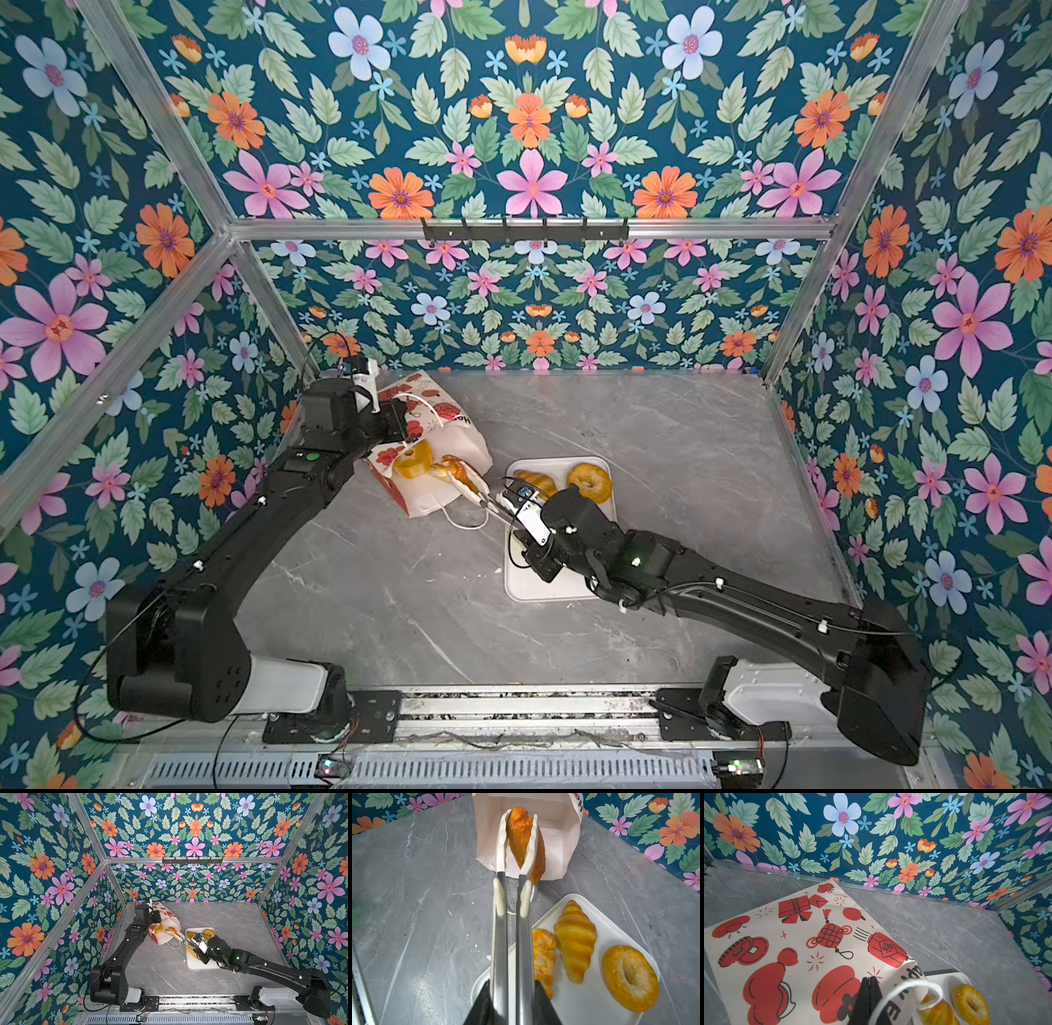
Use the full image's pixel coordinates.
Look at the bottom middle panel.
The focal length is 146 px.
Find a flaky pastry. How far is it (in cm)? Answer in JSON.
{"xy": [543, 954], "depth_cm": 24.1}
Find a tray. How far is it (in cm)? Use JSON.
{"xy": [586, 1004], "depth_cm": 25.2}
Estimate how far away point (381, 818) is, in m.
0.479
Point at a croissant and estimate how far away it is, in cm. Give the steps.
Pixel: (575, 936)
Endpoints: (558, 947), (597, 935)
Span in the image = sqrt((597 - 558)^2 + (947 - 935)^2) = 41 px
Actual span: about 7.3 cm
Distance from the camera = focal length * actual span / span in the image = 146 * 7.3 / 41 = 26.0 cm
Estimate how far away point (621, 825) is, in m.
0.471
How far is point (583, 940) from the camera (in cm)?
25.7
